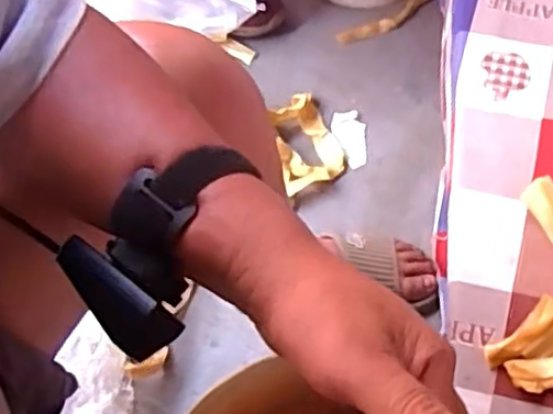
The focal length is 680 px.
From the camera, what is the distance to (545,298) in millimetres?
461

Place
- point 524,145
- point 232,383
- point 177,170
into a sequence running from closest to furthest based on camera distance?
point 177,170 → point 524,145 → point 232,383

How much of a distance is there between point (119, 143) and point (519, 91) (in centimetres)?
34.9

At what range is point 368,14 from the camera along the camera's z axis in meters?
1.088

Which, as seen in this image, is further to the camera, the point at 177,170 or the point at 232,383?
the point at 232,383

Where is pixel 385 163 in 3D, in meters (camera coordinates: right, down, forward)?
(0.155, -0.061, 0.960)

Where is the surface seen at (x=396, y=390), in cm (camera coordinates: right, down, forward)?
(4.8, 7.4, 26.8)

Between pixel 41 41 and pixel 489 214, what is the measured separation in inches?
12.56

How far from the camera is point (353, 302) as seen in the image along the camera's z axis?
29.4 centimetres

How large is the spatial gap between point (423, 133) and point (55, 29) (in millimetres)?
681

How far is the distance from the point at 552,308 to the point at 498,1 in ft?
0.976

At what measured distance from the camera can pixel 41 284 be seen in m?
0.452

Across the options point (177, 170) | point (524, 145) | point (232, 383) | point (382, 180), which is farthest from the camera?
point (382, 180)

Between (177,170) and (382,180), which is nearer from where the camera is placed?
(177,170)

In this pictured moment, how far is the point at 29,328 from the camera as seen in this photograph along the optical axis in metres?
0.465

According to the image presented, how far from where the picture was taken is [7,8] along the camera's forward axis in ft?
1.198

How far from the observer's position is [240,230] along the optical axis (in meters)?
0.321

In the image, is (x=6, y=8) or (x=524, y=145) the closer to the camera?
(x=6, y=8)

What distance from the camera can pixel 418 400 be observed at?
26.3 centimetres

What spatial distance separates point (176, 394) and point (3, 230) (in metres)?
0.449

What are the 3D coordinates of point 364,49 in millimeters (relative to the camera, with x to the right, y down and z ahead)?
(140, -242, 1074)

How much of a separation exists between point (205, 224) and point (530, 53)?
370 mm

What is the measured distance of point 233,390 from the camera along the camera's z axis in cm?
60.1
